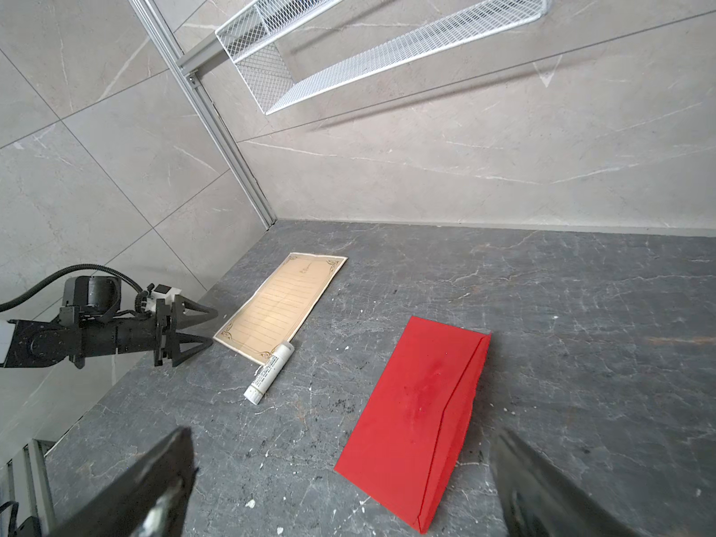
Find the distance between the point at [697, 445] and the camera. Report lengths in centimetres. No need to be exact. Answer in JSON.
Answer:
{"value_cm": 27}
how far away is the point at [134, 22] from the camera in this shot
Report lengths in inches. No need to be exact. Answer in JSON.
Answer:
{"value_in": 26}
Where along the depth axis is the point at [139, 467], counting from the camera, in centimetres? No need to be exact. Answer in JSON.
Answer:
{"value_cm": 7}
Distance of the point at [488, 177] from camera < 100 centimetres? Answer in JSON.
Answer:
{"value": true}
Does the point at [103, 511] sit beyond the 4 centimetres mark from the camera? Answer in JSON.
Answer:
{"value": true}
